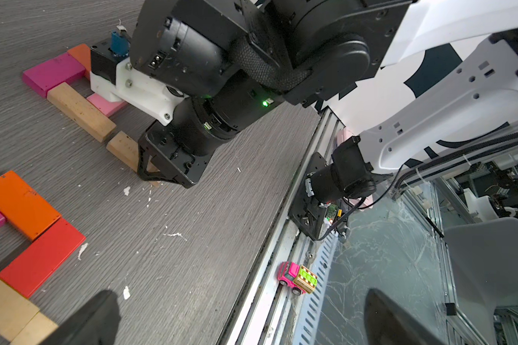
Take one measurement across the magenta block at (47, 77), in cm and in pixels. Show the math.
Physical span ~ 6.1 cm
Endpoints: (31, 87), (76, 60)
Apparent span = sqrt((76 - 31)**2 + (87 - 60)**2) = 52 px
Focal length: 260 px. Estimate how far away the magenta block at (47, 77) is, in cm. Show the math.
Distance = focal length * physical span / apparent span = 260 * 6.1 / 52 = 30.5 cm
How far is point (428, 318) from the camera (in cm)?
56.9
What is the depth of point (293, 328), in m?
0.359
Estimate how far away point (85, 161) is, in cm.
29.6
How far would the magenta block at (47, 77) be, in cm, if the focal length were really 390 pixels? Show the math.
Distance = focal length * physical span / apparent span = 390 * 6.1 / 52 = 45.8 cm
